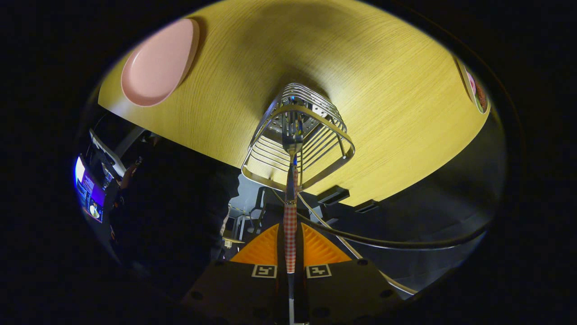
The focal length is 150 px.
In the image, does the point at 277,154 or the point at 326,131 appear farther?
the point at 277,154

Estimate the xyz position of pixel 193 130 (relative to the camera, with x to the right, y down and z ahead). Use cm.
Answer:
(-17.9, -7.8, 21.5)

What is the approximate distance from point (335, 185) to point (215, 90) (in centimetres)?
32.2

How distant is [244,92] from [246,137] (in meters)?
0.090

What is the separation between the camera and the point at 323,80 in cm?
14.2

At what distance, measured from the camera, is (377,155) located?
0.244 m

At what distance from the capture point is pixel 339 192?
0.333 m

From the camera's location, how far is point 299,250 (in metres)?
0.093

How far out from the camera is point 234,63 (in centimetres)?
12.3

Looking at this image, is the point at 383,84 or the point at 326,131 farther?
the point at 326,131

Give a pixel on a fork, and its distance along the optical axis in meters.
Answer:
(290, 216), 0.125 meters

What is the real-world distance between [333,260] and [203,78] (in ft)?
0.853

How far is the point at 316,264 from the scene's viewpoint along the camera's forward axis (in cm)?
7.3

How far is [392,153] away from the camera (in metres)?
0.234

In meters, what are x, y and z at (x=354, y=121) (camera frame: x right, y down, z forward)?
(0.089, -0.077, 0.189)

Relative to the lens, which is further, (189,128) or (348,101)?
(189,128)

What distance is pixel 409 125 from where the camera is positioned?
0.577ft

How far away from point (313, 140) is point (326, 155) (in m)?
0.049
